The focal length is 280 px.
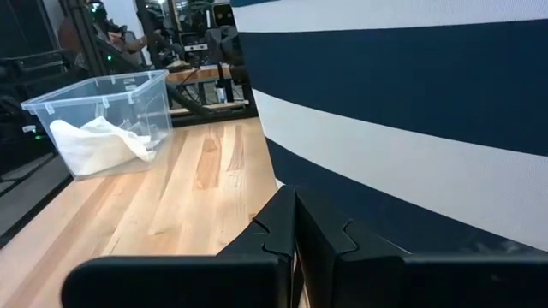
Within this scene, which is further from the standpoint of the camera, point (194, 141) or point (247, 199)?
point (194, 141)

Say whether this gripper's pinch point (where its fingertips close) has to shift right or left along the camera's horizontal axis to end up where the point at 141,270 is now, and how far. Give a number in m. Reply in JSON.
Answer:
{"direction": "left", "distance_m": 0.027}

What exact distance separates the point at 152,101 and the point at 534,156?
554mm

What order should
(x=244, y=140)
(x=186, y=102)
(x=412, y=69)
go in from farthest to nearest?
(x=186, y=102), (x=244, y=140), (x=412, y=69)

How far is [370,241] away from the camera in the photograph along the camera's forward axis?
0.063 meters

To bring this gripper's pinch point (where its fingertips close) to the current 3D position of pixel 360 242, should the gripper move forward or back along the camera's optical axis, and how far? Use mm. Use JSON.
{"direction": "back", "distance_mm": 46}

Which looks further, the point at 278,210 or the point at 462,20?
the point at 462,20

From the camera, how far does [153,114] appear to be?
1.800 feet

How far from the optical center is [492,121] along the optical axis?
0.131 m

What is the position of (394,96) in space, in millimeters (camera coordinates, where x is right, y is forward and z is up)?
(72, 164, 33)

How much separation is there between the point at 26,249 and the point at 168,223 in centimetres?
17.6

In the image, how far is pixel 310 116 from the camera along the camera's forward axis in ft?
0.749

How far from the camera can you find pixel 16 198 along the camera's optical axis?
465 millimetres

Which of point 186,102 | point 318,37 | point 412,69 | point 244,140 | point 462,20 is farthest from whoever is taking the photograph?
point 186,102

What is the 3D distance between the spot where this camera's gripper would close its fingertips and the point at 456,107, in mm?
98

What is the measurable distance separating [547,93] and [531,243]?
2.96 inches

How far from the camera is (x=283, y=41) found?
0.742ft

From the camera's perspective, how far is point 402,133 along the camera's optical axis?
16.8cm

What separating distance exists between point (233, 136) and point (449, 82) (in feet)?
1.722

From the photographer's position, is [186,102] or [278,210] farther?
[186,102]

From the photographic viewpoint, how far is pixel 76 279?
3.6 cm

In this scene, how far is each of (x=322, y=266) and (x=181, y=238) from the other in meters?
0.307

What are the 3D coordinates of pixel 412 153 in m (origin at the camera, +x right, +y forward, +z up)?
(0.085, 0.168, -0.001)

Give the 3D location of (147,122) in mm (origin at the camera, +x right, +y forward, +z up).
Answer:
(-231, 517, 55)

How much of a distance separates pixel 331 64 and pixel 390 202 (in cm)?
10.3

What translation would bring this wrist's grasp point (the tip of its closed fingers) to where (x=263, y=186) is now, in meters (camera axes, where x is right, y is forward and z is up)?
(-0.025, 0.322, -0.033)

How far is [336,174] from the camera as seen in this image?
0.225m
